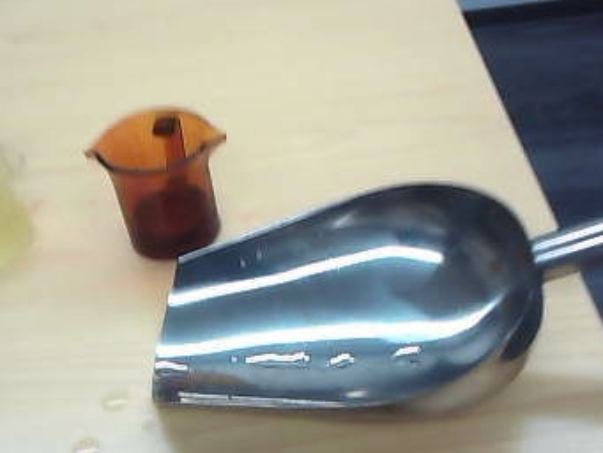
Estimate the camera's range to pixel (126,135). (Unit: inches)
Around 16.4 in
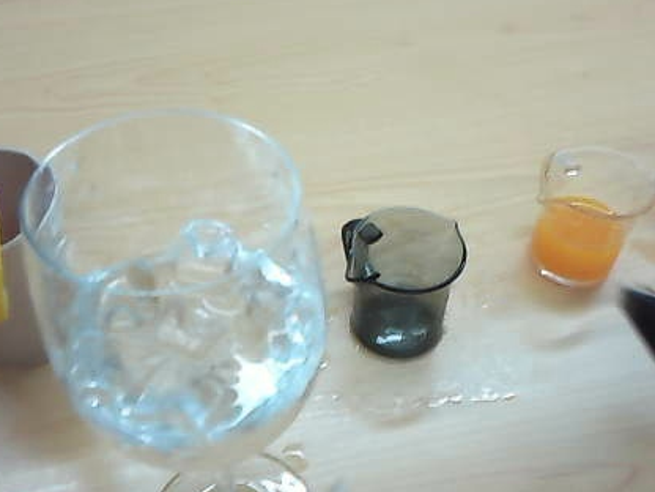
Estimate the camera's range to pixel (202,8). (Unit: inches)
Around 24.5 in
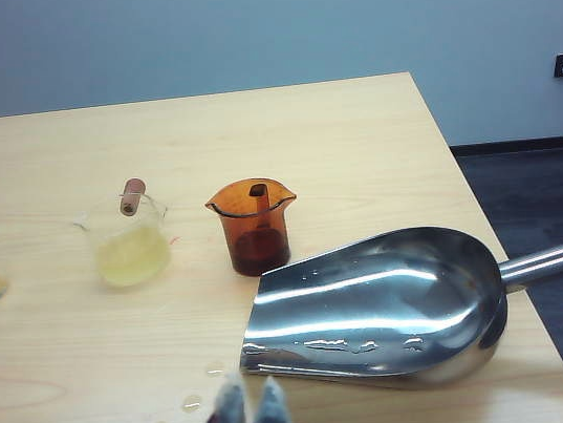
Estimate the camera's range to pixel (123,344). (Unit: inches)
Around 13.7 in
